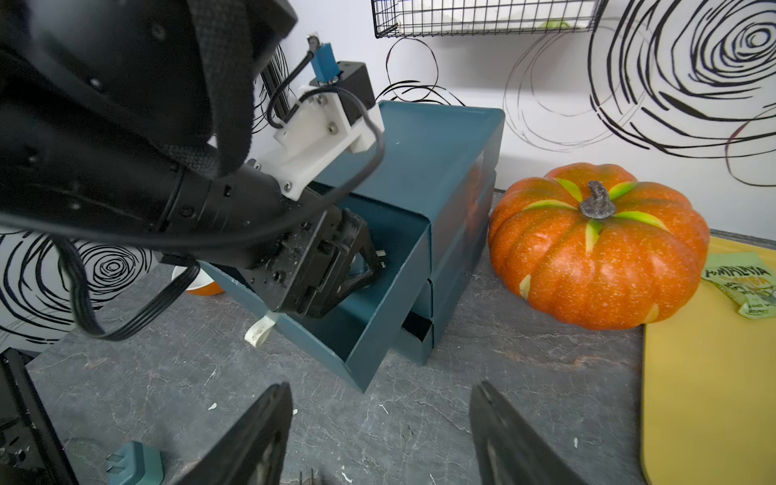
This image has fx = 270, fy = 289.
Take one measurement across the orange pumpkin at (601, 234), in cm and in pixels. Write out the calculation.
Physical size: about 19.9 cm
Edge pixels: (564, 322), (628, 172)
Size in the image = sqrt((628 - 564)^2 + (322 - 172)^2) = 163 px
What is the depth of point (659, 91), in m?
0.404
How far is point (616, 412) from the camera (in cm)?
29.5
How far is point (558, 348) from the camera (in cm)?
34.8
